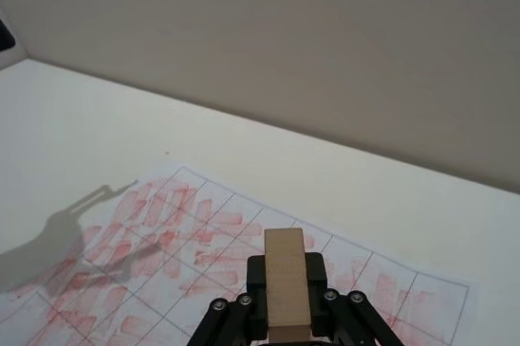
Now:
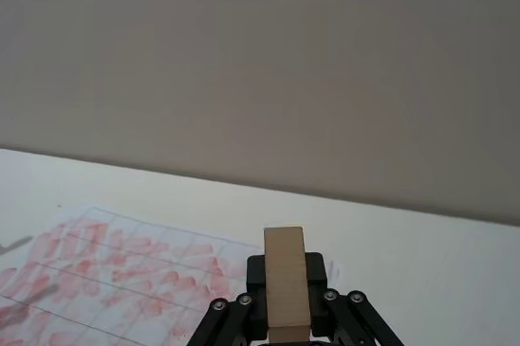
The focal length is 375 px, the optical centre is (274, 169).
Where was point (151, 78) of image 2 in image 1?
[259, 15]
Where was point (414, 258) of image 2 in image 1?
out of view
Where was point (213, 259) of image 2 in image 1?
hidden
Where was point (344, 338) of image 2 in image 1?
on the gripper
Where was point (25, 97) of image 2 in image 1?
[126, 35]
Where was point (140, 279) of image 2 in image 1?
[227, 267]
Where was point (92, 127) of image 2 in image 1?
[191, 73]
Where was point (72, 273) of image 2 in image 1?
[154, 244]
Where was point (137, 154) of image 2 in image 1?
[236, 108]
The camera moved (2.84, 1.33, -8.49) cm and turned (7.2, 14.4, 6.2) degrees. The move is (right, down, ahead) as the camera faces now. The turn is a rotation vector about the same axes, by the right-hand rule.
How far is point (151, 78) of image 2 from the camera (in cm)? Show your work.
Same point in image 1: (259, 15)
Lens distortion: small
Without the rotation = (259, 15) rotated by (-7.2, -14.4, -6.2) degrees = (150, 70)
Parallax in y = 70 - 78 = -8 px, too small to triangulate
Estimated depth ≈ 41.6 cm
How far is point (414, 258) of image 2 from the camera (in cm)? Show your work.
Same point in image 1: out of view, so can't triangulate
Estimated depth ≈ 32.4 cm
